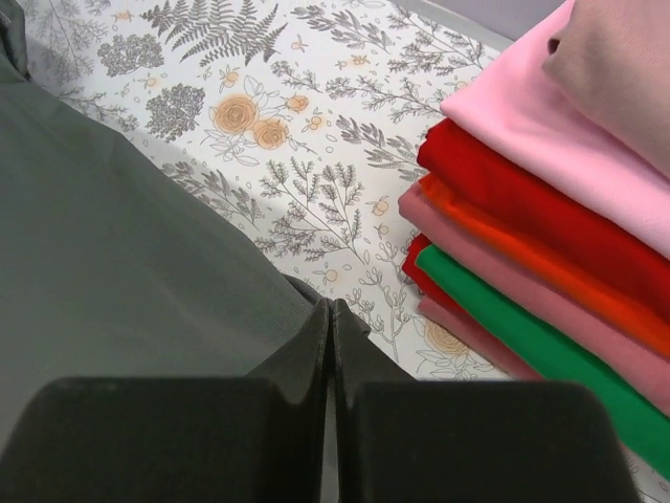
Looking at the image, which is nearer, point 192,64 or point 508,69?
point 508,69

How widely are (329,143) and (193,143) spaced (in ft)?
0.403

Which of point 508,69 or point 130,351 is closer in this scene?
point 508,69

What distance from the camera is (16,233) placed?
0.309m

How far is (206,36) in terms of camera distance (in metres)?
0.403

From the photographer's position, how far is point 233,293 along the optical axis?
0.255 meters

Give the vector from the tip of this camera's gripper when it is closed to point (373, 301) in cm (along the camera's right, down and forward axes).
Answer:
(3.0, 1.4, 15.8)

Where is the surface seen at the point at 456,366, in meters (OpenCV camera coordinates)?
(0.085, 0.077, 0.288)

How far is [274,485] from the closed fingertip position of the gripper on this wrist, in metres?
0.105

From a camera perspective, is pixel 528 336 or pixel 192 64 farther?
pixel 192 64

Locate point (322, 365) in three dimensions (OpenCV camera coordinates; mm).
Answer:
(-3, 24, 91)

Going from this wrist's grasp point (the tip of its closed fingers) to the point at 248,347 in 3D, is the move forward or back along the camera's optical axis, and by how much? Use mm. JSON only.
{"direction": "forward", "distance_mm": 107}

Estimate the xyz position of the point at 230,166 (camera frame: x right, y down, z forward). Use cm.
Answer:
(-9.0, -7.8, 35.5)

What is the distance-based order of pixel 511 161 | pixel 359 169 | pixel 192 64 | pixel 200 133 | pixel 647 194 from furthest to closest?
pixel 192 64, pixel 200 133, pixel 359 169, pixel 511 161, pixel 647 194

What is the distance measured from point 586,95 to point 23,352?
380 mm

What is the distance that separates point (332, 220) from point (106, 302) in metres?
0.176

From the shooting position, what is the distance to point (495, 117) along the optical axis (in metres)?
0.186

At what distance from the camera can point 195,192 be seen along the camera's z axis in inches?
13.85

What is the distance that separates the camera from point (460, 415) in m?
0.032

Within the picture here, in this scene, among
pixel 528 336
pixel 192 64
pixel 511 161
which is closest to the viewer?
pixel 511 161

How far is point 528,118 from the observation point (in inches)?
7.11

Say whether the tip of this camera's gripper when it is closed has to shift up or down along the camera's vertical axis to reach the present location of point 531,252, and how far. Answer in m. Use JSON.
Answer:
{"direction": "up", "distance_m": 0.021}

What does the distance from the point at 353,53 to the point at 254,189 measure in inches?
6.22

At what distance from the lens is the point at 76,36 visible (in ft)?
1.382

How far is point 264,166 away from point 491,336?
22.4cm

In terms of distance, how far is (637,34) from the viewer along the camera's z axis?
13.8 centimetres

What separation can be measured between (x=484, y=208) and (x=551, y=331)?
0.079m
